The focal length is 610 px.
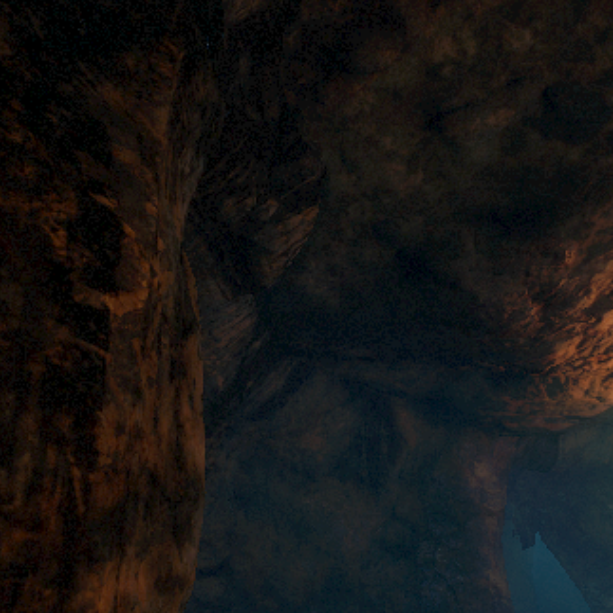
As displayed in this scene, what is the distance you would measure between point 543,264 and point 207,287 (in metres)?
3.28

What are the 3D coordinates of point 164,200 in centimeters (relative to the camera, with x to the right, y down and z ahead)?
(-46, -35, 200)

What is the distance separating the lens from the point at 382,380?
980 cm

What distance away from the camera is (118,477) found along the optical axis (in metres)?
1.47

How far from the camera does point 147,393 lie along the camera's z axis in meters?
1.70

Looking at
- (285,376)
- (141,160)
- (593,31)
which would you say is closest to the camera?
(141,160)

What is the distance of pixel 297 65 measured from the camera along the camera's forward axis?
4.10 m

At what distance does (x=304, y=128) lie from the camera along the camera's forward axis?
4610 millimetres

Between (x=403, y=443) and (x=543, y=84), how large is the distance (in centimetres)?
771

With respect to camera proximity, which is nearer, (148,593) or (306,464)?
(148,593)

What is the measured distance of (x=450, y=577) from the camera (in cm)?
1102

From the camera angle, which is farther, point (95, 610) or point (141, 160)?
point (141, 160)

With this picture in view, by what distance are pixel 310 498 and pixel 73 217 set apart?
31.2 feet

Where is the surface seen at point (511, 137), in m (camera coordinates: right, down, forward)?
(1.64, -1.35, 4.72)

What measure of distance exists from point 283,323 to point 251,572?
3761 mm

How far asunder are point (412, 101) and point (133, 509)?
3680 millimetres

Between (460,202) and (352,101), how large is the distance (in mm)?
1589

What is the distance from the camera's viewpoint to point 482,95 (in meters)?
4.33

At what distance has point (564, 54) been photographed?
4.03 m

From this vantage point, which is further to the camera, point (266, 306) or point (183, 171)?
point (266, 306)

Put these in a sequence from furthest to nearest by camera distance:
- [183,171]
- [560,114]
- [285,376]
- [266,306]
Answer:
[285,376], [266,306], [560,114], [183,171]

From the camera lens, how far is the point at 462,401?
10111 millimetres

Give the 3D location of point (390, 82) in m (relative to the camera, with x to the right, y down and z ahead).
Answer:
(0.60, -1.58, 4.22)
